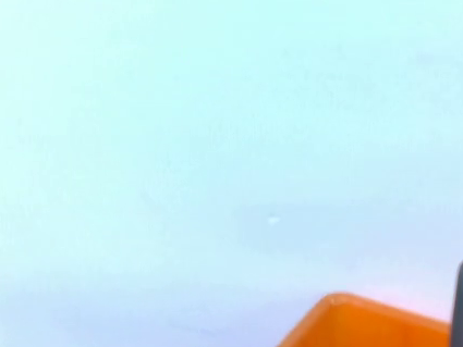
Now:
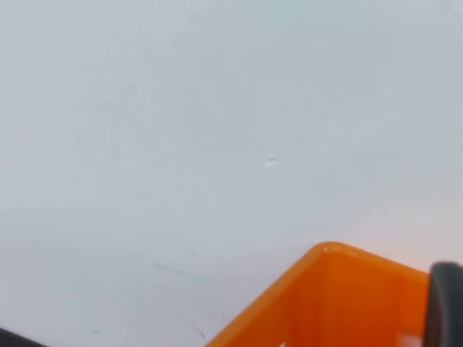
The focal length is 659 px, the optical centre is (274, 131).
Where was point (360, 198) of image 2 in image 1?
[362, 242]
